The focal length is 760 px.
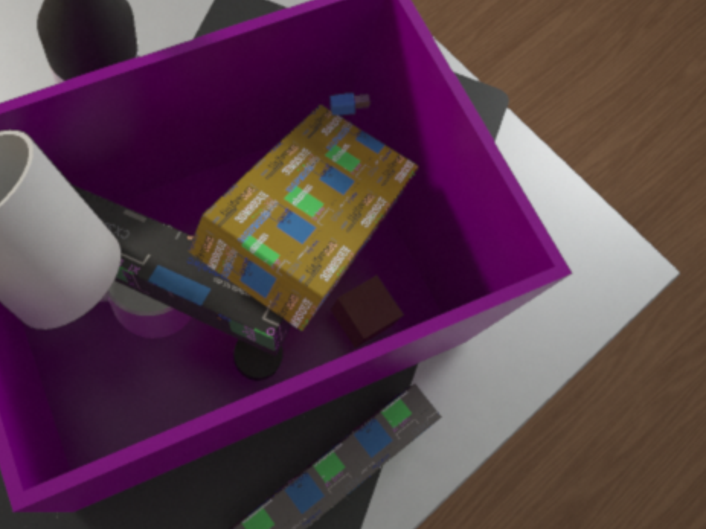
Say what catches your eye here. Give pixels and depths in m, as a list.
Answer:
- box (302, 214): 0.525 m
- mug (23, 234): 0.436 m
- block (366, 311): 0.680 m

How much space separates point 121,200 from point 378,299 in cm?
26.3

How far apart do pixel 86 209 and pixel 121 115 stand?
0.111m

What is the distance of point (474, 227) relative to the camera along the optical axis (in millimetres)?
610

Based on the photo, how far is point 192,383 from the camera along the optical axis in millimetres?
673

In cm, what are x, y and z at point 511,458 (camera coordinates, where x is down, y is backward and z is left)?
(35.5, -148.3, -28.5)

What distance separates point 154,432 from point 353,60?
37.0 centimetres

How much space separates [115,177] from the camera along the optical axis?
660 millimetres

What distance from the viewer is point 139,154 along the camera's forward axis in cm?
64.2

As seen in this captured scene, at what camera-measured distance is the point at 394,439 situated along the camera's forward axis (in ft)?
2.112

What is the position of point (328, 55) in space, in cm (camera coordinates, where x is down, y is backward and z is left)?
(-17.7, -63.8, 2.1)

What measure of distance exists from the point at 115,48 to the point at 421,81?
23.7 centimetres

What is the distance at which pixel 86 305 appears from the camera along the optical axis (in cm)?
49.3

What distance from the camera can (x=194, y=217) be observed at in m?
0.721

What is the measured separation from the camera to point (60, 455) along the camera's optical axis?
0.605 meters
